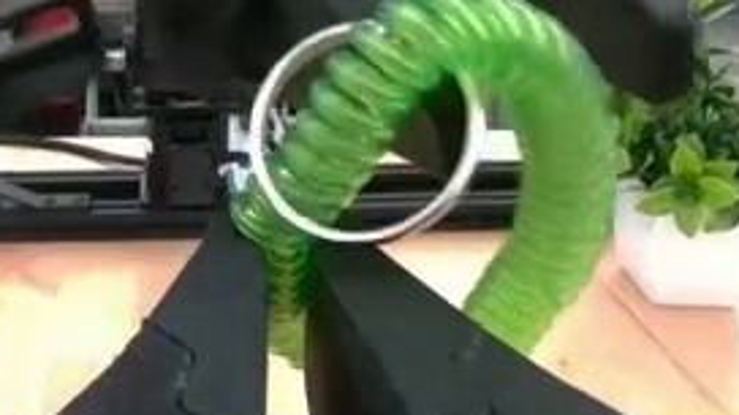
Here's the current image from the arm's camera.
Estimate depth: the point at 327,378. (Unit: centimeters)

8.6 centimeters

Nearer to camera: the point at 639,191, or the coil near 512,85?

the coil near 512,85

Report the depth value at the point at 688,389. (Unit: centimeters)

48.5 centimeters

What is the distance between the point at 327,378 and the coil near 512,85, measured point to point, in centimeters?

3.7 centimeters

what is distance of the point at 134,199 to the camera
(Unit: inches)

23.0 inches

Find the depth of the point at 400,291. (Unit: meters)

0.085 meters

